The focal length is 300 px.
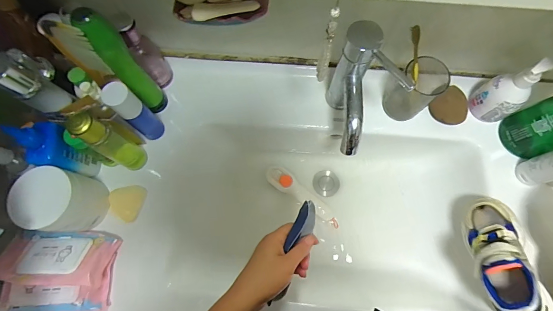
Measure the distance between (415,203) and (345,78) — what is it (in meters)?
0.315

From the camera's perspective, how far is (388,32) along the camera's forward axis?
0.492m

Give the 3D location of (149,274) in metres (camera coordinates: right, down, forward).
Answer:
(-0.208, 0.195, 0.485)

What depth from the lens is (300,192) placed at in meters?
0.613

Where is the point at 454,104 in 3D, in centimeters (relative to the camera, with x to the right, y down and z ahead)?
(32.6, -9.3, 54.1)

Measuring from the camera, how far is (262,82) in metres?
0.586

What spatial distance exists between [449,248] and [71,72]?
719 mm

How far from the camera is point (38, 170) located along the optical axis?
1.392 ft

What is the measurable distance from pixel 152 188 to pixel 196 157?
94 millimetres

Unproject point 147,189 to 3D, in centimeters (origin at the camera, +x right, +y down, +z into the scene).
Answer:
(-22.6, 5.9, 51.4)

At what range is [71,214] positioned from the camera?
1.379 ft

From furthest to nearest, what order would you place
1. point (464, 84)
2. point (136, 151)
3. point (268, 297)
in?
1. point (464, 84)
2. point (136, 151)
3. point (268, 297)

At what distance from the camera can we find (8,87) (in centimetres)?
37.3

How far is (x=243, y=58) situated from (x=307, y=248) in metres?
0.370

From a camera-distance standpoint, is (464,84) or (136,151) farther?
(464,84)

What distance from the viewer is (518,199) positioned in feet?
1.662

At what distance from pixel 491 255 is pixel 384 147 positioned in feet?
0.911

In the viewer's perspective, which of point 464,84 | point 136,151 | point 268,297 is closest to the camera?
point 268,297

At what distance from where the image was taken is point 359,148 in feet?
2.128

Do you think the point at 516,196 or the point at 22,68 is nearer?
the point at 22,68

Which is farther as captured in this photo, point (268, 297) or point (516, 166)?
point (516, 166)

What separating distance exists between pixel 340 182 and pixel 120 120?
443mm

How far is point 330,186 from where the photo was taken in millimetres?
645
